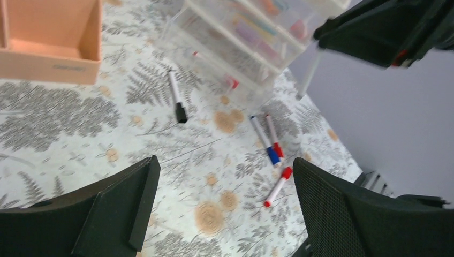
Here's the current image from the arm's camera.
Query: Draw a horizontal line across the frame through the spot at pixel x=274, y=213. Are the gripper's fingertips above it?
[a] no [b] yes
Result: b
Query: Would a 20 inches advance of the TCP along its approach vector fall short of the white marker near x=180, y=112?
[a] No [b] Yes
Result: a
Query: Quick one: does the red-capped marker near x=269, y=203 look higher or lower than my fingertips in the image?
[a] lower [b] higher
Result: a
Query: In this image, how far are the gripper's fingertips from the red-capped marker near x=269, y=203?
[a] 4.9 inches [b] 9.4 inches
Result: b
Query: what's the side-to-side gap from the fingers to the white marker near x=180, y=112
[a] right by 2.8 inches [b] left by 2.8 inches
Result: b
